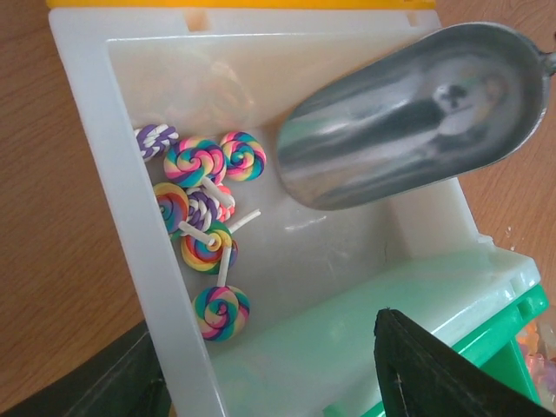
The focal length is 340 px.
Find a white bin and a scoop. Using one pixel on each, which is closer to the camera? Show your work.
White bin: at (317, 273), depth ≈ 18.1 cm
Scoop: at (440, 109), depth ≈ 13.8 cm
Compare the depths: 13.8 < 18.1
Closer to the camera: scoop
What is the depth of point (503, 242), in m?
0.256
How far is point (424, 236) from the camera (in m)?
0.192
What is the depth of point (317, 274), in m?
0.181
